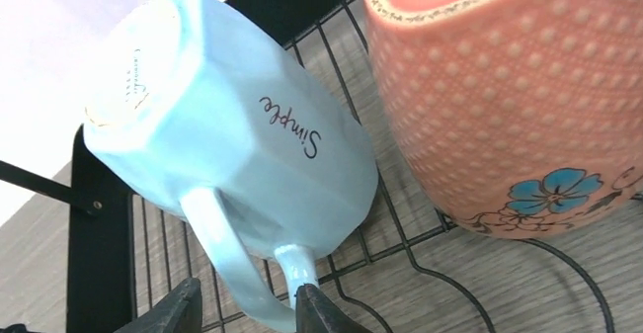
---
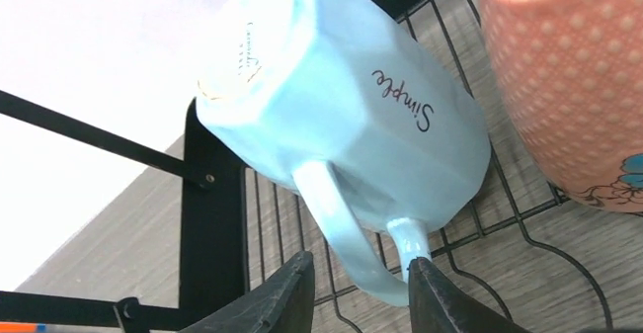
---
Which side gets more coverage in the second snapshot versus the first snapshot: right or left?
left
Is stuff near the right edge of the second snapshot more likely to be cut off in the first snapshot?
no
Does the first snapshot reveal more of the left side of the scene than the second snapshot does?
no
